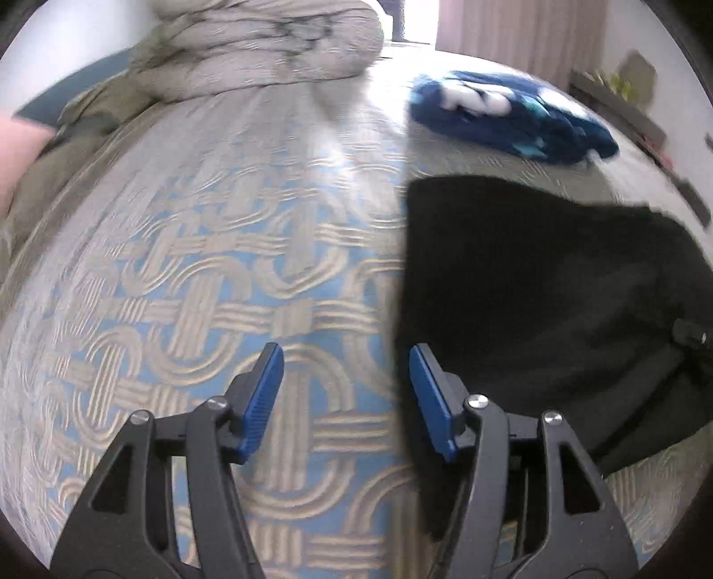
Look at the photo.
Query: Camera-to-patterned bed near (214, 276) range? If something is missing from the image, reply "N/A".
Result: 0.164m
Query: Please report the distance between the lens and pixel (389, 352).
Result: 0.131m
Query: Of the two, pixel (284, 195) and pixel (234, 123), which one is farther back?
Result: Pixel (234, 123)
